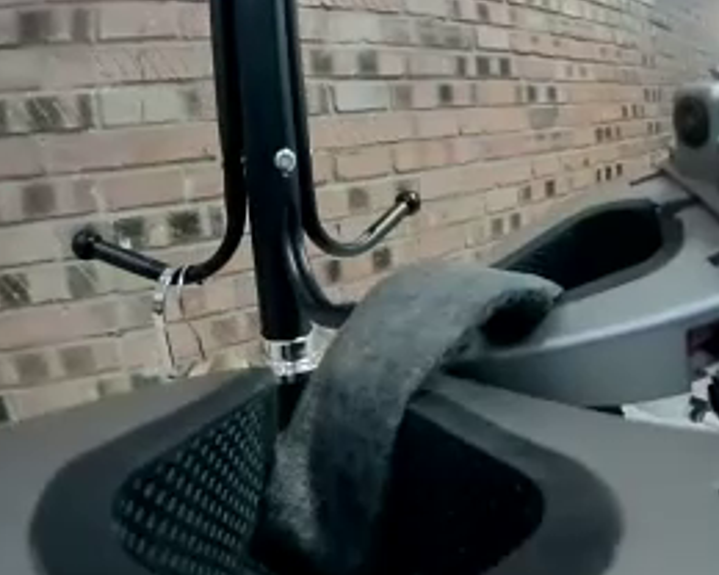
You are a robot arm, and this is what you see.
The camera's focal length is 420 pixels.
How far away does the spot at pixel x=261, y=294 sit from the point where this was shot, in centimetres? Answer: The depth is 25.1 centimetres.
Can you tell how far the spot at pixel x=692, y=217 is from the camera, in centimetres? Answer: It's roughly 12.8 centimetres from the lens.
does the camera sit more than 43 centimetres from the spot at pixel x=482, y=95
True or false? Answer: True.
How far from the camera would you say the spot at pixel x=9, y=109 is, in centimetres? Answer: Close to 40.2 centimetres.
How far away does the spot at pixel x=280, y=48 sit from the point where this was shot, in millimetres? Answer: Close to 206 millimetres.
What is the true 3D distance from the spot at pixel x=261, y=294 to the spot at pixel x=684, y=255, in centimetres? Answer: I'd say 20.9 centimetres.
